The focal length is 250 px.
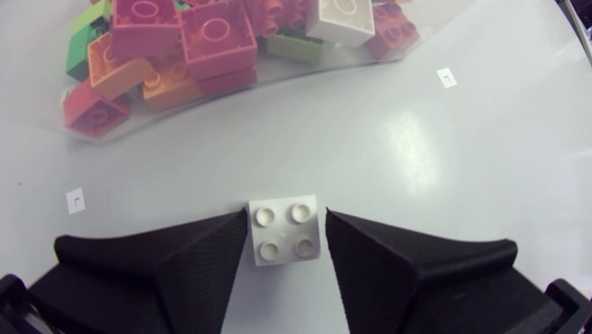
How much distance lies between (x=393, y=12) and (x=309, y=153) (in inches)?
3.36

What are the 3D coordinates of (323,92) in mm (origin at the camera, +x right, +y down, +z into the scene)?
(17, -44, 146)

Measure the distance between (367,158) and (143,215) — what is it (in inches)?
5.34

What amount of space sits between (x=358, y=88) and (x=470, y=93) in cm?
10.2

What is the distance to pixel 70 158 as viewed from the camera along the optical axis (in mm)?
123

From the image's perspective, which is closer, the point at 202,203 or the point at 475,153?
the point at 202,203

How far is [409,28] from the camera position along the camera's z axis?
0.105 meters

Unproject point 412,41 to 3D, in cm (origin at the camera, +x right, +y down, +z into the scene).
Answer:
(7.0, -7.2, 12.4)

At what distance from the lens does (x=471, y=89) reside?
16.0 cm

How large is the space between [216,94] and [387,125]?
10.3 centimetres

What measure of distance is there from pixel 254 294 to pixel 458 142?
165 millimetres

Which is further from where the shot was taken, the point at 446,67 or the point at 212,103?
the point at 446,67

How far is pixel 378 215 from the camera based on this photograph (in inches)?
5.46

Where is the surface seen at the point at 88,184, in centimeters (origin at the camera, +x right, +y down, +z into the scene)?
(-13.5, 1.4, 12.3)

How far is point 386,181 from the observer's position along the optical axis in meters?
0.142

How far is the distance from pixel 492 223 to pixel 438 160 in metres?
0.076

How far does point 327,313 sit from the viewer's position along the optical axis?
0.128m

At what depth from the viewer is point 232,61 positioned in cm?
9.9

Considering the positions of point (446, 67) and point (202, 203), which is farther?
point (446, 67)

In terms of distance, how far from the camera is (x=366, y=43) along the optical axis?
11.5 centimetres

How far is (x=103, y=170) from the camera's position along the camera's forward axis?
0.126m
